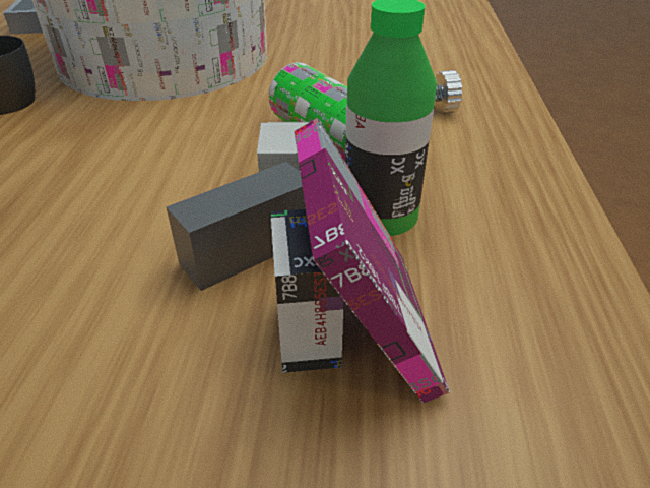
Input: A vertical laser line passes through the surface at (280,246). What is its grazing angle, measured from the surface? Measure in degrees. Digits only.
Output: 90
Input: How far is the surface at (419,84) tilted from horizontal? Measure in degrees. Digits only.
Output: 63
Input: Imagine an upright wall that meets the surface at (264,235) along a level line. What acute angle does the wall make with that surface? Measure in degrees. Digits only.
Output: 0
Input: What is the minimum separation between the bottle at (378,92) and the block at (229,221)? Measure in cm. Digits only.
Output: 3
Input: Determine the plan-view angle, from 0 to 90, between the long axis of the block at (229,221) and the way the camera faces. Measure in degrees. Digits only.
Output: 53
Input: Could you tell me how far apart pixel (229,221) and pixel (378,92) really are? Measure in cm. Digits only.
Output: 11
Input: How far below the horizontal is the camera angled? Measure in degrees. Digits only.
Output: 39
